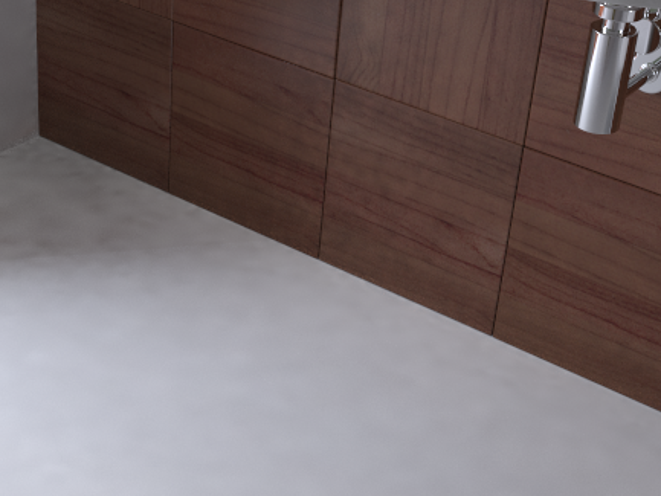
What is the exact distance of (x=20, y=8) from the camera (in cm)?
229

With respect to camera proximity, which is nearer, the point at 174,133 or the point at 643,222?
the point at 643,222

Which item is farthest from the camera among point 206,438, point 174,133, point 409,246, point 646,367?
point 174,133

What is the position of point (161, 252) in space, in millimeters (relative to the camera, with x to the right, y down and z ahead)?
(-269, 7, 2147)

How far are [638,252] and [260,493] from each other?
1.94 feet

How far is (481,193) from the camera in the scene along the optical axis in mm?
1929

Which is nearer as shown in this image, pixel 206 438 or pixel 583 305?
pixel 206 438

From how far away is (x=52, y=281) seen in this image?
2.05m

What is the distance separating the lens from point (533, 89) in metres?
1.82

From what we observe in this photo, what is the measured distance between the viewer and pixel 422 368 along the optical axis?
6.37 ft

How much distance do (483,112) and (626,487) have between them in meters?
0.53

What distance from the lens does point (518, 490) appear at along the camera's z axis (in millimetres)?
1737

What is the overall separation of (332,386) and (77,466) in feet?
1.23

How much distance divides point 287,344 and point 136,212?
43 cm

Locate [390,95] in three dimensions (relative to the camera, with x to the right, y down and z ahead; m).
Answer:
(0.09, -0.22, 1.95)

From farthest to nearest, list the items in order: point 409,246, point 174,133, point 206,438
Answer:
point 174,133 → point 409,246 → point 206,438

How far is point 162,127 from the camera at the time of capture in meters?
2.25

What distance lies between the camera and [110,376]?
1.86 metres

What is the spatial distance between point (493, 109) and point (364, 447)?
49cm

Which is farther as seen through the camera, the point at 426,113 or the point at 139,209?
the point at 139,209

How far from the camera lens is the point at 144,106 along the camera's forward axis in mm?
2261

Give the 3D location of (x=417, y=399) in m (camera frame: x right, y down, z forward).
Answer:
(0.12, 0.21, 1.88)

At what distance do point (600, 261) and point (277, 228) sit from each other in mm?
564
